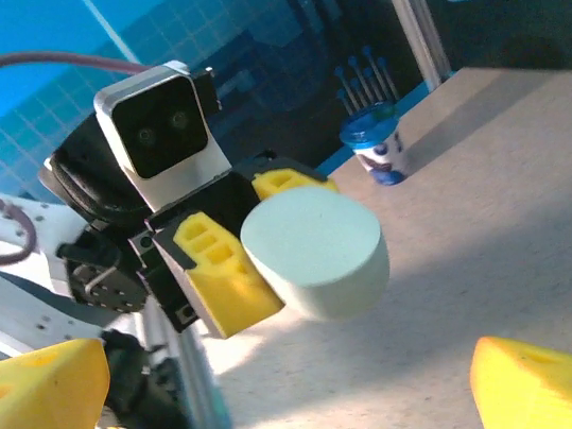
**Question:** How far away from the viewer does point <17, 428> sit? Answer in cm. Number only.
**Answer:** 6.5

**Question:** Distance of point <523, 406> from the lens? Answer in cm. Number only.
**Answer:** 7.6

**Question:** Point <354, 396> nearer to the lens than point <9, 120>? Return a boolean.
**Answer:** True

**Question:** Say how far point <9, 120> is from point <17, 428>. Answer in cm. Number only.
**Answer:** 71.7

